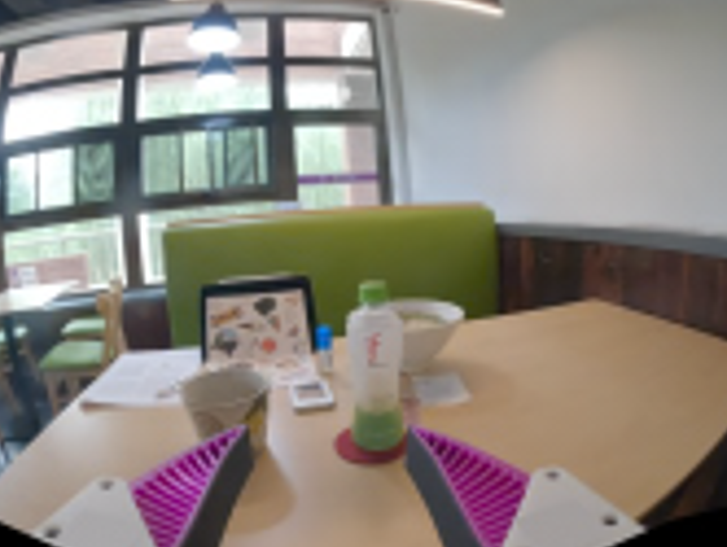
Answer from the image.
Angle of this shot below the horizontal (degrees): 8 deg
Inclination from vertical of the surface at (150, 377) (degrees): 89 deg
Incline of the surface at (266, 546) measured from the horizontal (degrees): 0 deg
